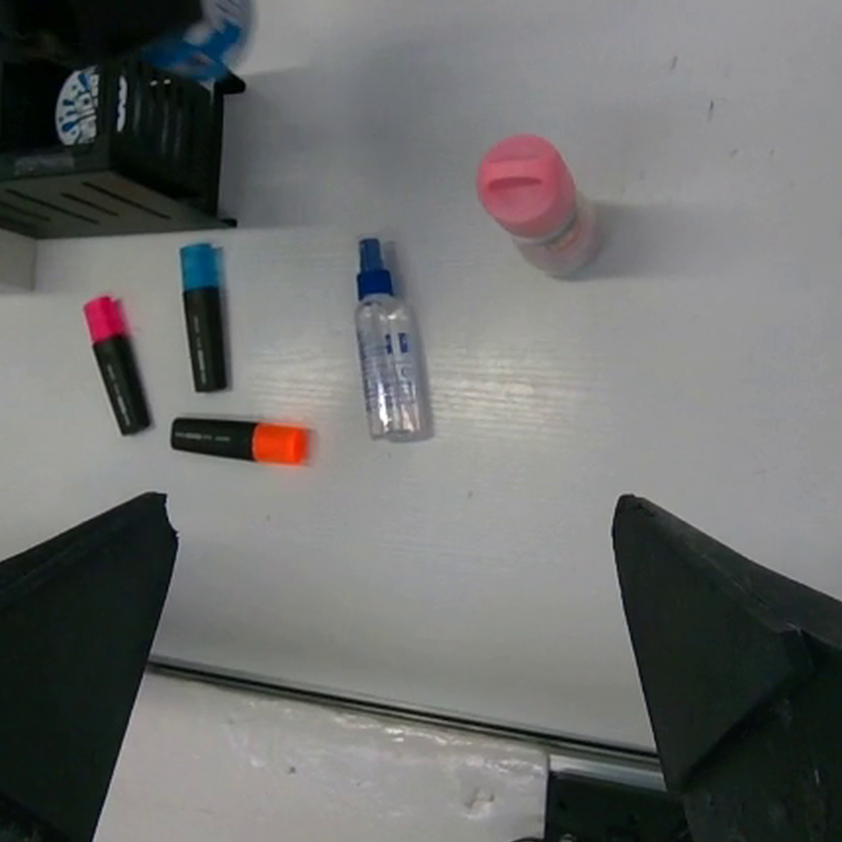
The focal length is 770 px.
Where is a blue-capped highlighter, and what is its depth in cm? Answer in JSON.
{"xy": [200, 261], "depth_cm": 54.2}
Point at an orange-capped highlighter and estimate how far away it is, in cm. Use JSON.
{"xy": [267, 443], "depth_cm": 51.4}
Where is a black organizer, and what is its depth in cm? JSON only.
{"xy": [143, 185], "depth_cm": 46.4}
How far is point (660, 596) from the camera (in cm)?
11.9
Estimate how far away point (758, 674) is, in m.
0.09
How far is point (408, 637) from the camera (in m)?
0.49
